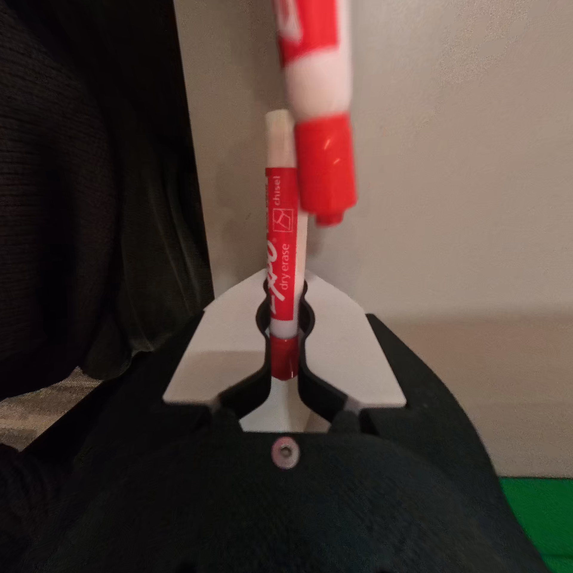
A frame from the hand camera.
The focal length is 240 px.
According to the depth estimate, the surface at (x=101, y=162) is 18.9 cm from the camera.
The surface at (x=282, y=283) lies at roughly 10.6 cm from the camera.
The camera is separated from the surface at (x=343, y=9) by 5.1 cm.
